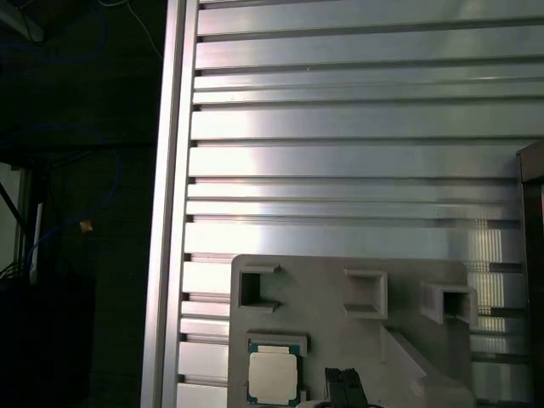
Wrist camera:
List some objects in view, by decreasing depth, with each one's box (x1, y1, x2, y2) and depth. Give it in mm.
- gray plastic fixture: [343, 269, 388, 320]; 291 mm
- gray plastic fixture: [421, 281, 478, 326]; 265 mm

